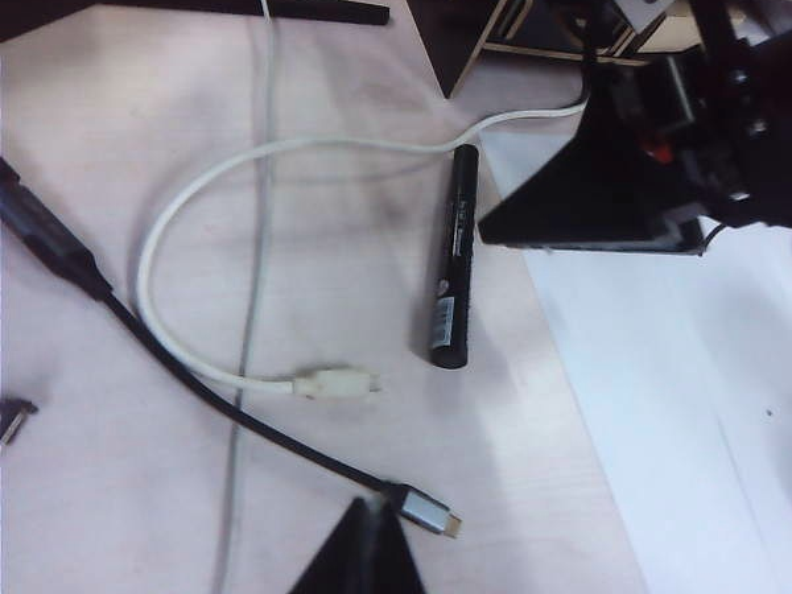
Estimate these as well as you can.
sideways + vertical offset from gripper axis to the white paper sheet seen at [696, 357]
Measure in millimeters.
162 millimeters to the right, then 133 millimeters down

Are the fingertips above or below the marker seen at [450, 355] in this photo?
below

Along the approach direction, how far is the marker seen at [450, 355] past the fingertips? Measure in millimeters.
162 millimeters

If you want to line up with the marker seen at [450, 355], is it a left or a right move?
right

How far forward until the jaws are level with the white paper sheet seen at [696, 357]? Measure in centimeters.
22.5 centimeters

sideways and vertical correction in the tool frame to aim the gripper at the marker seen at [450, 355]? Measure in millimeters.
16 millimeters to the right, then 87 millimeters down

